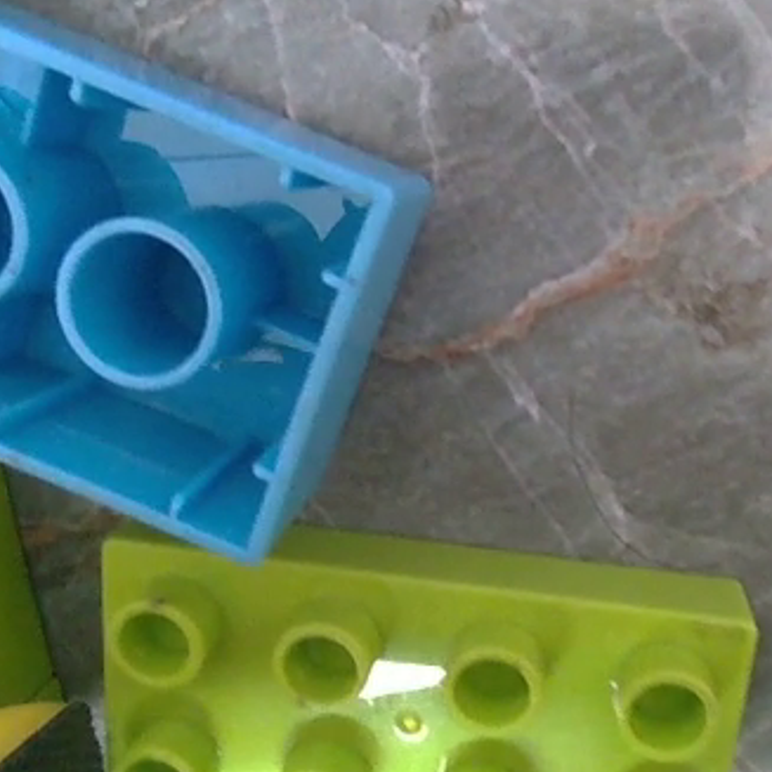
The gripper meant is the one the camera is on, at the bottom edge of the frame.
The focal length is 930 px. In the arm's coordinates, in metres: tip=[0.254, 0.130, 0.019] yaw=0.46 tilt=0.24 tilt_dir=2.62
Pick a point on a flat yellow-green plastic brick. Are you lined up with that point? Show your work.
Flat yellow-green plastic brick: pixel (423, 744)
Spot straight below the gripper: (485, 740)
Offset right in the image ≈ -0.006 m
Offset up in the image ≈ 0.000 m
Image right, in the arm's axes = (cos(yaw), sin(yaw)) = (cos(0.46), sin(0.46)) = (0.896, 0.444)
Image up, in the arm's axes = (-sin(yaw), cos(yaw)) = (-0.444, 0.896)
Move = offset right × image right + offset up × image up = -0.006 × (0.896, 0.444) + 0.000 × (-0.444, 0.896) = (-0.005, -0.003) m
Target = tip + move = (0.254, 0.130) + (-0.005, -0.003) = (0.249, 0.127) m
Length of the move = √((-0.005)² + (-0.003)²) = 0.006 m
Lined up (within 0.02 m)? 0.006 < 0.02, so yes
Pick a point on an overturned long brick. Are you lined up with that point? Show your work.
Overturned long brick: pixel (27, 286)
Spot straight below the gripper: (485, 740)
Offset right in the image ≈ -0.036 m
Offset up in the image ≈ 0.048 m
Image right, in the arm's axes = (cos(yaw), sin(yaw)) = (cos(0.46), sin(0.46)) = (0.896, 0.444)
Image up, in the arm's axes = (-sin(yaw), cos(yaw)) = (-0.444, 0.896)
Move = offset right × image right + offset up × image up = -0.036 × (0.896, 0.444) + 0.048 × (-0.444, 0.896) = (-0.054, 0.027) m
Target = tip + move = (0.254, 0.130) + (-0.054, 0.027) = (0.200, 0.157) m
Length of the move = √((-0.054)² + 0.027²) = 0.060 m
Lined up (within 0.02 m)? 0.060 ≥ 0.02, so no
